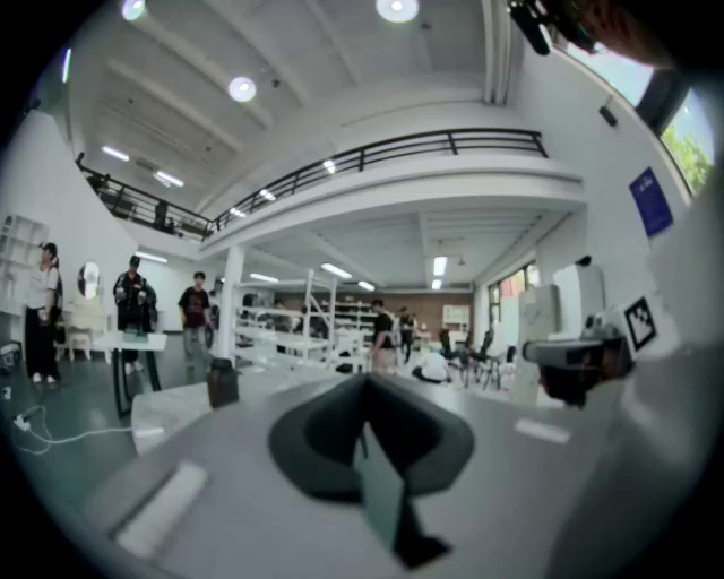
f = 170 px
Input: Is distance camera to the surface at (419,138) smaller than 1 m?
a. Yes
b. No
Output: b
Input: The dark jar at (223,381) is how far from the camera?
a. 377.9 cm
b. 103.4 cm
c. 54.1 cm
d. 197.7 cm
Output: c
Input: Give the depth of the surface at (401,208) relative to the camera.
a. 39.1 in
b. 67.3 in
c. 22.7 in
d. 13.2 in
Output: b
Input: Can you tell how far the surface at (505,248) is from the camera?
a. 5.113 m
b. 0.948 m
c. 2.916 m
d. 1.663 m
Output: c
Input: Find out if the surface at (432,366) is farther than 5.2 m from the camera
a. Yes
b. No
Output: b
